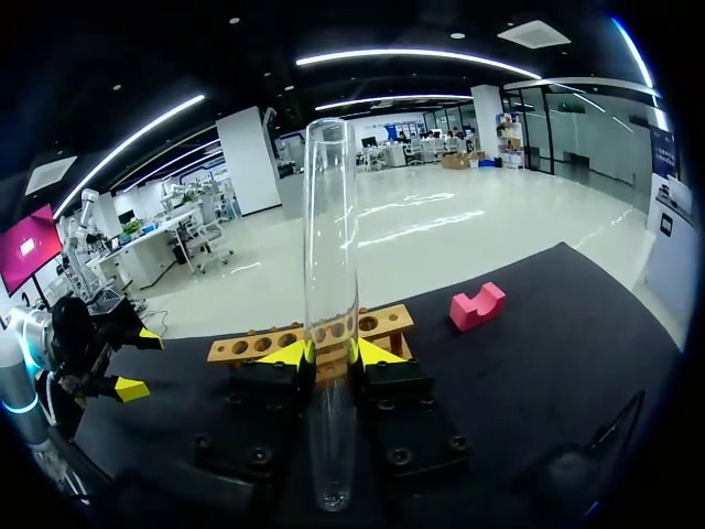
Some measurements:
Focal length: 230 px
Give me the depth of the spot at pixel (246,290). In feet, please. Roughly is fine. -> 7 ft
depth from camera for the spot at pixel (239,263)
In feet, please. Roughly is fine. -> 9 ft
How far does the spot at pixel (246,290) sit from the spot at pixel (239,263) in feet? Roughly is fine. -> 2 ft
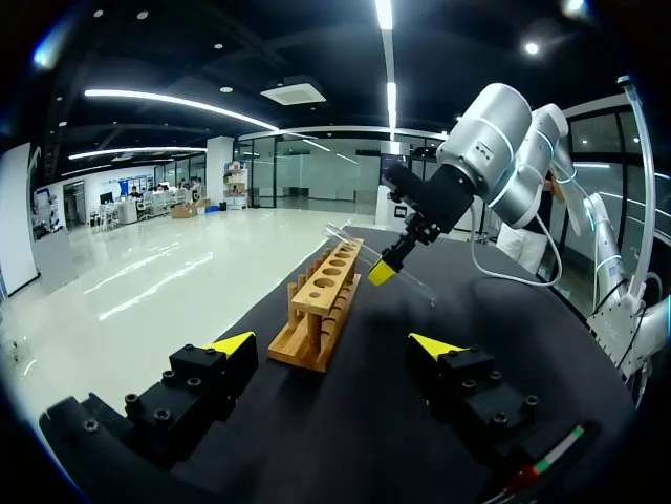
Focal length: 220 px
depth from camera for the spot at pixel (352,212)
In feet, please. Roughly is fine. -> 17 ft
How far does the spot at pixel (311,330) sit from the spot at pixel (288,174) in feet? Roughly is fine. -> 20 ft
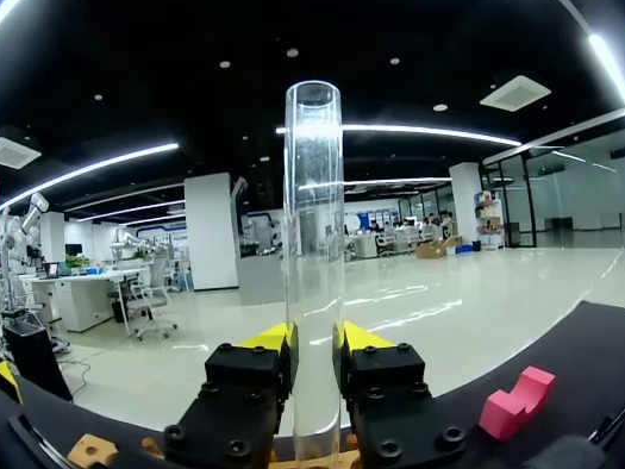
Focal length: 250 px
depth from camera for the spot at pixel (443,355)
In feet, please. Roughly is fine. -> 5 ft
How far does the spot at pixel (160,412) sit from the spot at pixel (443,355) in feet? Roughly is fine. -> 7 ft
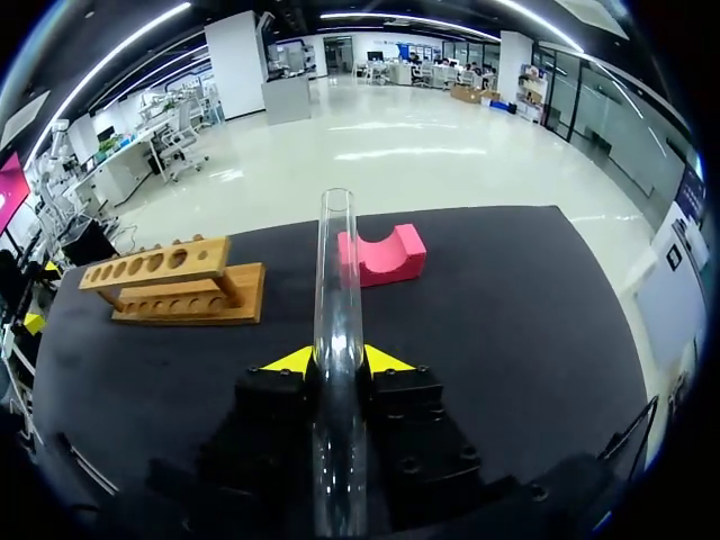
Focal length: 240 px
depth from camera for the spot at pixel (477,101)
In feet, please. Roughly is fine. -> 13 ft
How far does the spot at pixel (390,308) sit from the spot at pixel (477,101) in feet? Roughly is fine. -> 20 ft
